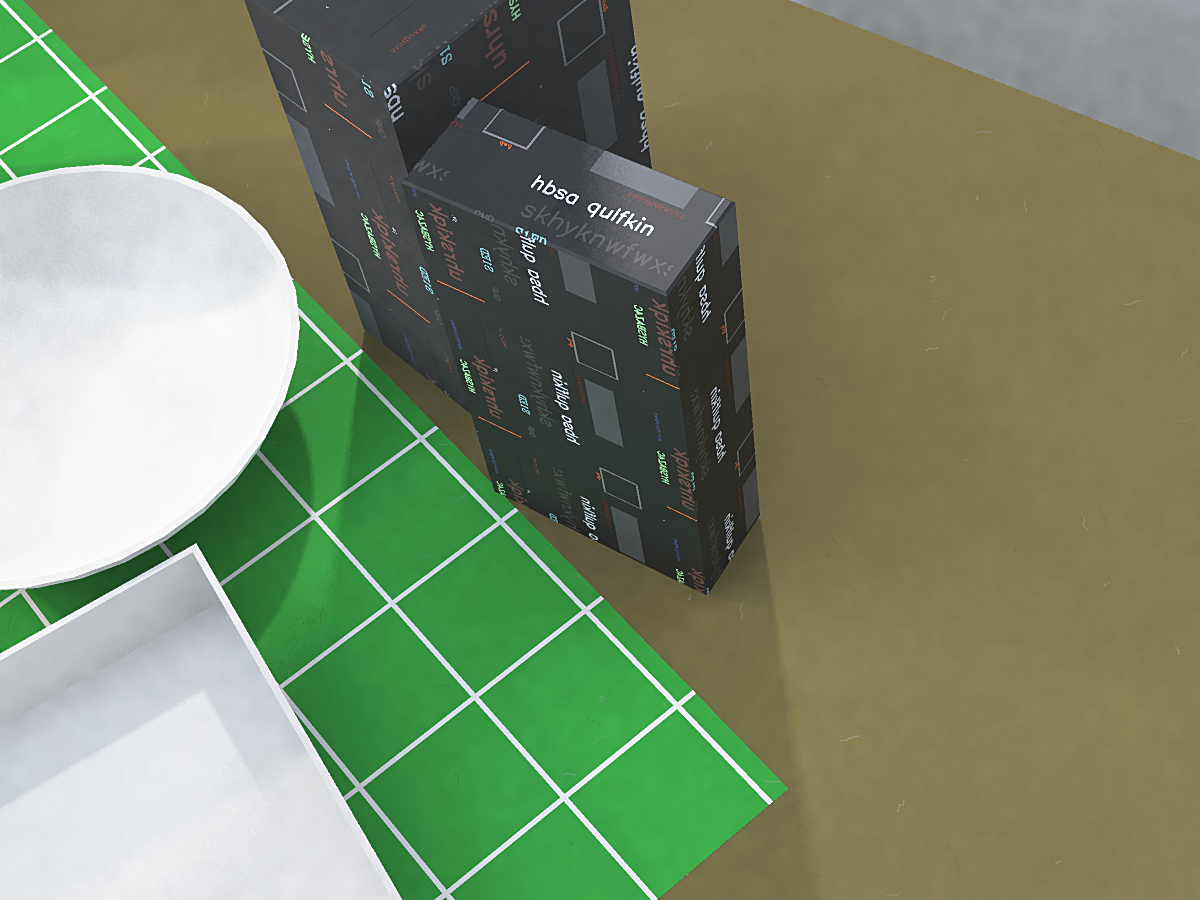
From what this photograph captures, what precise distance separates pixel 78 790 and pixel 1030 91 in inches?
22.87

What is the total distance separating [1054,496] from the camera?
639 millimetres

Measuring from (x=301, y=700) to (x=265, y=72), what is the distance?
0.966ft

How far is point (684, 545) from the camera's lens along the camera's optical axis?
610mm

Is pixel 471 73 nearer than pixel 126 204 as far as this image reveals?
Yes

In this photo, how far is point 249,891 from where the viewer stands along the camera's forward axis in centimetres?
59.1

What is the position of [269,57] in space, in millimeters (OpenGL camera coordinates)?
(-103, 122, -587)

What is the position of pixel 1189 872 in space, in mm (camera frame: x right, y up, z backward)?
(177, -127, -564)

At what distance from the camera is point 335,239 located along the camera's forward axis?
2.173 ft

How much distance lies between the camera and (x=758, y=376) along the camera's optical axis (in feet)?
2.229

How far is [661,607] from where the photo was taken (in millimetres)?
633

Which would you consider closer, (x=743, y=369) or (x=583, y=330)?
(x=583, y=330)

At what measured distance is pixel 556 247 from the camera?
1.662ft

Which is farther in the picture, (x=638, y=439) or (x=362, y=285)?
(x=362, y=285)

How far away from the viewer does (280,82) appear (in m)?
0.595

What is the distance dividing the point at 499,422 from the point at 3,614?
0.194 meters

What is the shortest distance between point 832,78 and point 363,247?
22.0cm
